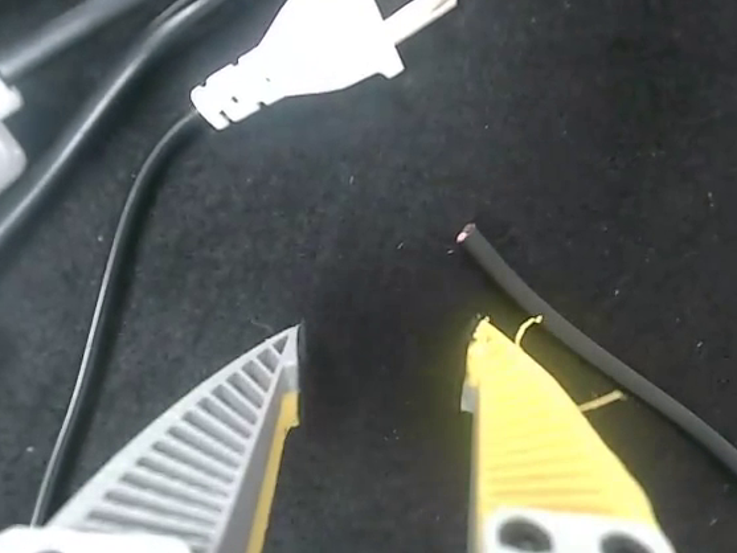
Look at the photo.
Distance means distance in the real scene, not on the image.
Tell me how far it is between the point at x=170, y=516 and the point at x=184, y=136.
2.9 inches
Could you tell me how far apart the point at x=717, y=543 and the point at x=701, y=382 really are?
1.7 inches
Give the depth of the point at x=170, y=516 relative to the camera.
3.2 inches
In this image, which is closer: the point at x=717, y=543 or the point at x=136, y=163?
The point at x=136, y=163
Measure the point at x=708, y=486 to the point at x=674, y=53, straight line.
4.2 inches
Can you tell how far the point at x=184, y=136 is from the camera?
4.8 inches
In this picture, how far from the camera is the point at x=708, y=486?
6.1 inches
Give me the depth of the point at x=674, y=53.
5.3 inches
